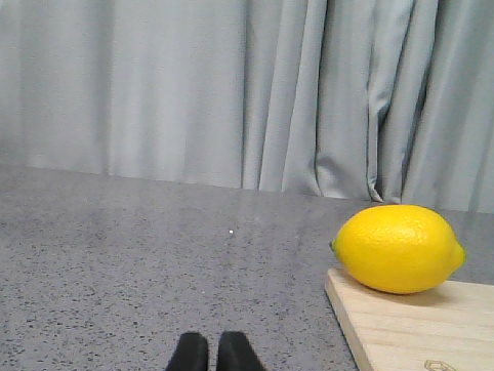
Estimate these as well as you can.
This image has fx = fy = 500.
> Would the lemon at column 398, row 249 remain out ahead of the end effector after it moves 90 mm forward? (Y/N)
Y
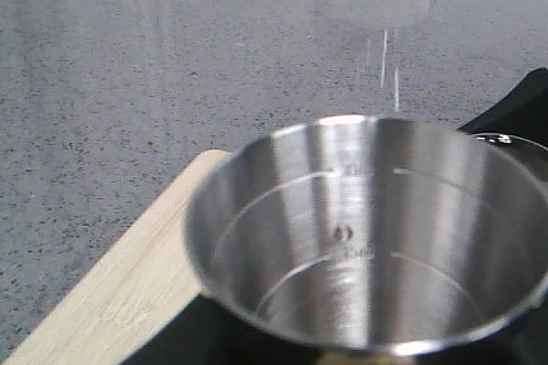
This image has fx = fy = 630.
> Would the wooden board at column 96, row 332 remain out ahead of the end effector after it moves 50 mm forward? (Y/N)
Y
